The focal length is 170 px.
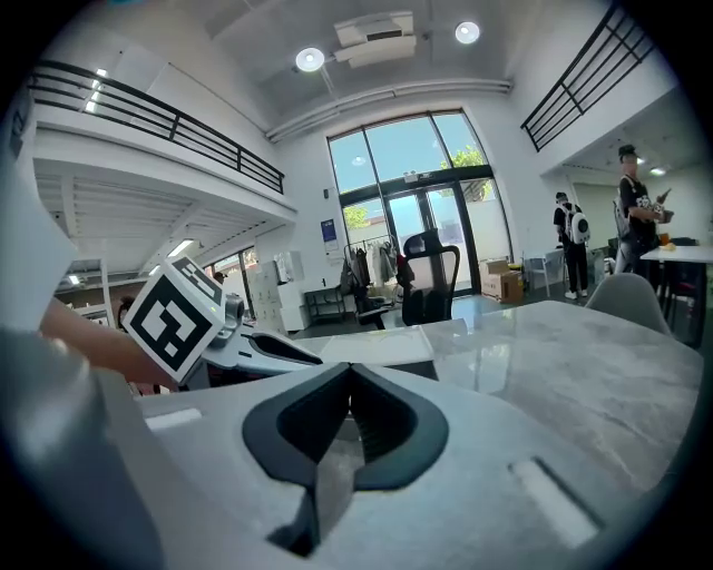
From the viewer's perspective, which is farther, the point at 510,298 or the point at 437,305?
the point at 510,298

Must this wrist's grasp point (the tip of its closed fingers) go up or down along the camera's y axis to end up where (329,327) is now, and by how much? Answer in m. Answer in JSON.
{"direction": "down", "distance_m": 0.795}

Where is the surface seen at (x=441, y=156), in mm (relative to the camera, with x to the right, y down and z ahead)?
(1890, -2727, 2923)

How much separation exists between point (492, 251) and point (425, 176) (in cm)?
211.9

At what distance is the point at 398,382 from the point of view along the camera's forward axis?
0.073 meters

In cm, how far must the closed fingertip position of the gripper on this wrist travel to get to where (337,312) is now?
339.7

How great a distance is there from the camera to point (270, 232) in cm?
373.4

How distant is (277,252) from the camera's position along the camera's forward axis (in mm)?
3722

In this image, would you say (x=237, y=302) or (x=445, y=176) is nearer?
(x=237, y=302)

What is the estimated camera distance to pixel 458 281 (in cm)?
318.7

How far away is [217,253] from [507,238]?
753.1 centimetres

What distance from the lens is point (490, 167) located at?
2646mm

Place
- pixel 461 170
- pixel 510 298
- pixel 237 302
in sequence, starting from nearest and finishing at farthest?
pixel 237 302 < pixel 510 298 < pixel 461 170

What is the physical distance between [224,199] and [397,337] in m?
2.722

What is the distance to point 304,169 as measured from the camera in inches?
133.92

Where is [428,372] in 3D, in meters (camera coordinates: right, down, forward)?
(0.145, 0.180, 0.293)

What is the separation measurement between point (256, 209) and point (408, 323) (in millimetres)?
2841

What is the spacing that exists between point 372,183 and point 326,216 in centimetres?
122.4

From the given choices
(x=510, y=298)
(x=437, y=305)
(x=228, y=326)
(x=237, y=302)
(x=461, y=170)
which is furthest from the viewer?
(x=461, y=170)

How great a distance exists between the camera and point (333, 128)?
3.143m

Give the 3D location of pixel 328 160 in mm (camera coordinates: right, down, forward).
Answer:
(-596, -2703, 3270)

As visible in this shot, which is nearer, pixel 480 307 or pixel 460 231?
pixel 480 307

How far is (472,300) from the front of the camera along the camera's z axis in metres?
2.772

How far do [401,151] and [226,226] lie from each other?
4.248 m

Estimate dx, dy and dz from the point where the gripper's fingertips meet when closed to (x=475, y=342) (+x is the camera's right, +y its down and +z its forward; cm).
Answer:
(34.3, 11.7, 29.0)

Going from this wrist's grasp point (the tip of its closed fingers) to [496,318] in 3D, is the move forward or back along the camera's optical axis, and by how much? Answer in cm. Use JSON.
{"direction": "forward", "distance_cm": 37.6}

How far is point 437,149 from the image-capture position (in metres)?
2.923
